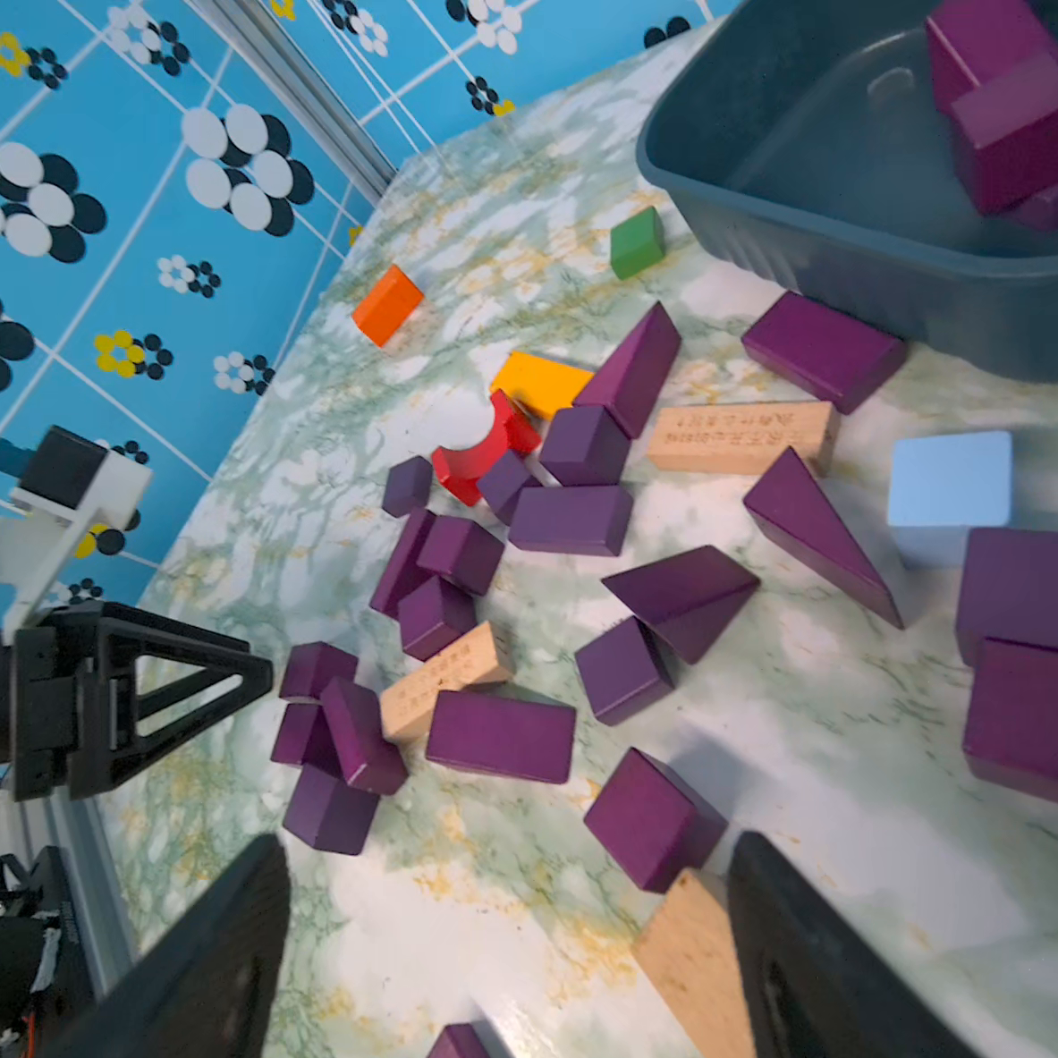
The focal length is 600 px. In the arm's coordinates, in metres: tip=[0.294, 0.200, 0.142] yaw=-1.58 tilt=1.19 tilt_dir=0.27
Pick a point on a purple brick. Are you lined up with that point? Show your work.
Purple brick: at (657, 829)
Spot straight below the gripper: (743, 933)
Error right in the picture ≈ -0.012 m
Error up in the picture ≈ 0.024 m
Picture right, in the arm's axes = (cos(yaw), sin(yaw)) = (cos(-1.58), sin(-1.58)) = (-0.009, -1.000)
Picture up, in the arm's axes = (-sin(yaw), cos(yaw)) = (1.000, -0.009)
Move = error right × picture right + error up × picture up = -0.012 × (-0.009, -1.000) + 0.024 × (1.000, -0.009) = (0.024, 0.012) m
New position = tip + move = (0.294, 0.200) + (0.024, 0.012) = (0.318, 0.212) m
Length of the move = √(0.024² + 0.012²) = 0.027 m
Lined up (within 0.02 m)? 0.027 ≥ 0.02, so no
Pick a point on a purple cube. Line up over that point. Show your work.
Purple cube: at (1051, 724)
Spot straight below the gripper: (743, 933)
Error right in the picture ≈ 0.090 m
Error up in the picture ≈ 0.035 m
Picture right, in the arm's axes = (cos(yaw), sin(yaw)) = (cos(-1.58), sin(-1.58)) = (-0.009, -1.000)
Picture up, in the arm's axes = (-sin(yaw), cos(yaw)) = (1.000, -0.009)
Move = error right × picture right + error up × picture up = 0.090 × (-0.009, -1.000) + 0.035 × (1.000, -0.009) = (0.034, -0.090) m
New position = tip + move = (0.294, 0.200) + (0.034, -0.090) = (0.328, 0.110) m
Length of the move = √(0.034² + (-0.090)²) = 0.096 m
Lined up before moving (within 0.02 m)? 0.096 ≥ 0.02, so no
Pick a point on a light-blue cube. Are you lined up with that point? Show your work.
Light-blue cube: at (950, 494)
Spot straight below the gripper: (743, 933)
Error right in the picture ≈ 0.092 m
Error up in the picture ≈ 0.098 m
Picture right, in the arm's axes = (cos(yaw), sin(yaw)) = (cos(-1.58), sin(-1.58)) = (-0.009, -1.000)
Picture up, in the arm's axes = (-sin(yaw), cos(yaw)) = (1.000, -0.009)
Move = error right × picture right + error up × picture up = 0.092 × (-0.009, -1.000) + 0.098 × (1.000, -0.009) = (0.097, -0.093) m
New position = tip + move = (0.294, 0.200) + (0.097, -0.093) = (0.391, 0.107) m
Length of the move = √(0.097² + (-0.093)²) = 0.134 m
Lined up (within 0.02 m)? 0.134 ≥ 0.02, so no
